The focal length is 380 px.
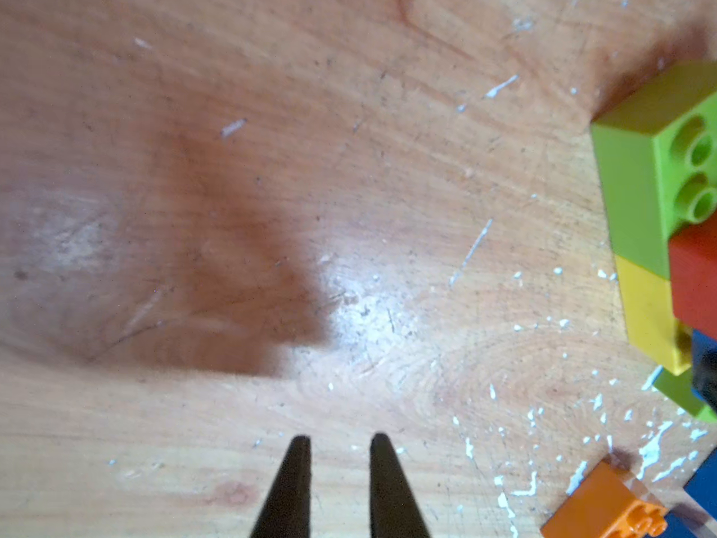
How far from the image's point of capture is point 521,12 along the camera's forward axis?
0.292 feet

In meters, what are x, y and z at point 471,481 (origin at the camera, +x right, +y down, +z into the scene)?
(0.048, 0.084, 0.170)

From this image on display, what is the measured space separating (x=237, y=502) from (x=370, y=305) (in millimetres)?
78

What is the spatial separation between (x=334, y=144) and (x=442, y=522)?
0.542 ft

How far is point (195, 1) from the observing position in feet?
0.220

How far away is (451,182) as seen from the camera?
0.338 ft

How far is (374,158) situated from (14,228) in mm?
79

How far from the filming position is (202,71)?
0.072 metres

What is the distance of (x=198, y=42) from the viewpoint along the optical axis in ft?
0.229

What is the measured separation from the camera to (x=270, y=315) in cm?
10.2

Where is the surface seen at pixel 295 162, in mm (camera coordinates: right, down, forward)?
(-15, -24, 86)

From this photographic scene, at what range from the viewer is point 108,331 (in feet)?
0.293

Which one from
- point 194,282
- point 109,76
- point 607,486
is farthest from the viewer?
point 607,486

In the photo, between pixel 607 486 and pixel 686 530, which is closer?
pixel 607 486

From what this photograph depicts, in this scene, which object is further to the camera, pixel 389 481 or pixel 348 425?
pixel 348 425

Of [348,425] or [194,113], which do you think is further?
[348,425]

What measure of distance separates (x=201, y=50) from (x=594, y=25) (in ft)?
0.318

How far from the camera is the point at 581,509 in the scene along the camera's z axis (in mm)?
198

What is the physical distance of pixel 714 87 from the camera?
0.098 meters

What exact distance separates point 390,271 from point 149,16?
0.079m

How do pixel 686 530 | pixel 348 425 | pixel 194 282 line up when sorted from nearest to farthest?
pixel 194 282
pixel 348 425
pixel 686 530

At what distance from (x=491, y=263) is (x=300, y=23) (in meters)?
0.084

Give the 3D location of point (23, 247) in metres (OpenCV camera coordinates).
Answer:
(-0.070, -0.004, 0.075)
